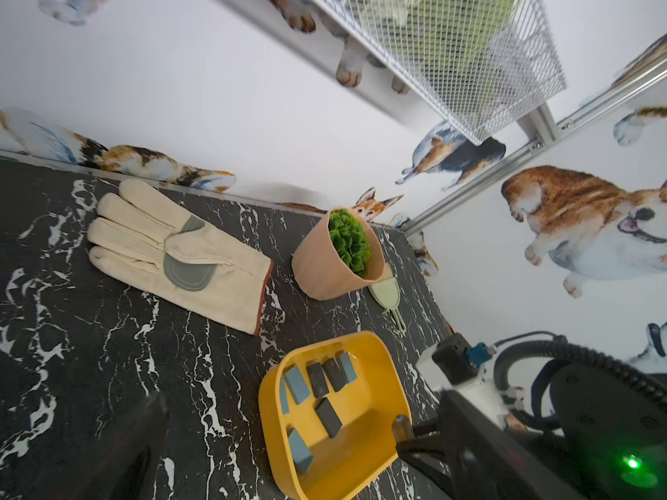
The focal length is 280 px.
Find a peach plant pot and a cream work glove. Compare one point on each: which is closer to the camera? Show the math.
Peach plant pot: pixel (327, 279), depth ≈ 45.0 cm
Cream work glove: pixel (164, 251), depth ≈ 37.6 cm
Depths: 37.6 < 45.0
Answer: cream work glove
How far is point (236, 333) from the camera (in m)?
0.397
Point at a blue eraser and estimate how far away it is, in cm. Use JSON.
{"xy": [302, 455], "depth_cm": 36.4}
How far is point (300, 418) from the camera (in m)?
0.396
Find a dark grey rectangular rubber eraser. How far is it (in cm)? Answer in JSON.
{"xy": [324, 411], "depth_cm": 41.3}
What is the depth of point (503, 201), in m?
0.771
